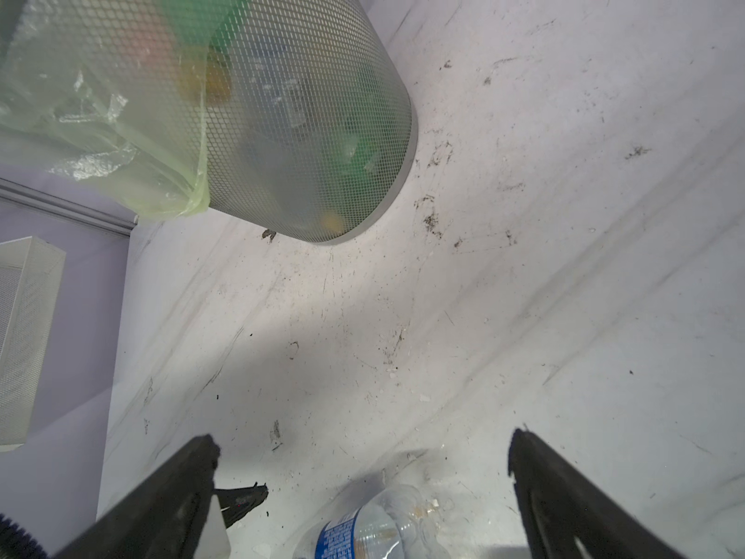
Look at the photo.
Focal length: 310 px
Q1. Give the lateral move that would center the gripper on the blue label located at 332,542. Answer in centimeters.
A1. Left: 2.2 centimeters.

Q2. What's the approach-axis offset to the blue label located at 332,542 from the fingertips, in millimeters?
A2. Around 63 millimeters.

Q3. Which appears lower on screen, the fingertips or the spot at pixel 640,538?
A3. The spot at pixel 640,538.

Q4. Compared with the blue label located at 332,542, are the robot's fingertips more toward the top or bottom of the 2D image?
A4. Top.

